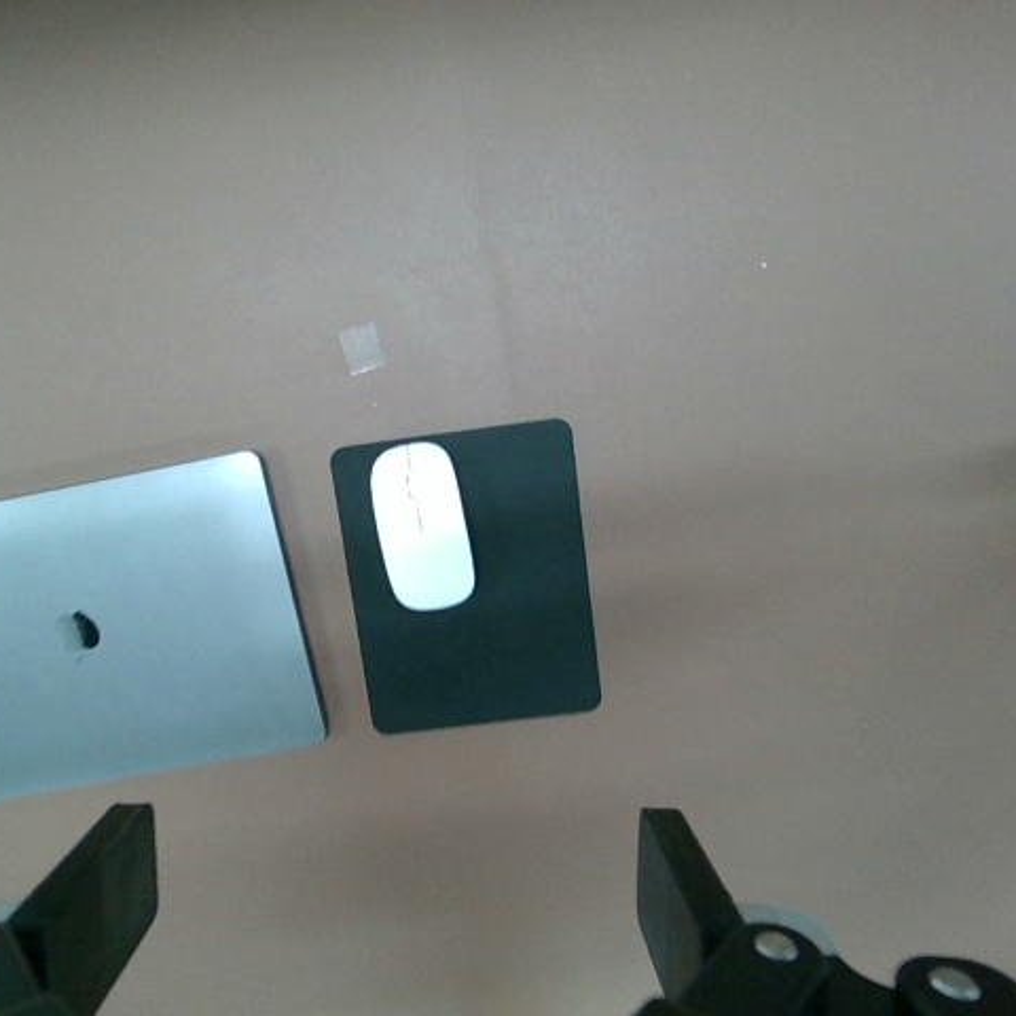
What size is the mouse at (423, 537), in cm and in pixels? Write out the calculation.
Physical size ≈ 11.2 cm
Opposite edges: (404, 445), (439, 609)
Size in the image = √((439 - 404)² + (609 - 445)²) = 168 px
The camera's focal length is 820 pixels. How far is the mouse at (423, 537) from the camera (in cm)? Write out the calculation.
Depth = focal length × physical size / size in the image = 820 × 11.2 / 168 = 54.7 cm
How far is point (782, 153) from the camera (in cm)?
51.2
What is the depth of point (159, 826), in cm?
60.6
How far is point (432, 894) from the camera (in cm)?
60.8
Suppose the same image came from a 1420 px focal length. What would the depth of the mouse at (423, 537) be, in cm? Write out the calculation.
Depth = focal length × physical size / size in the image = 1420 × 11.2 / 168 = 94.7 cm
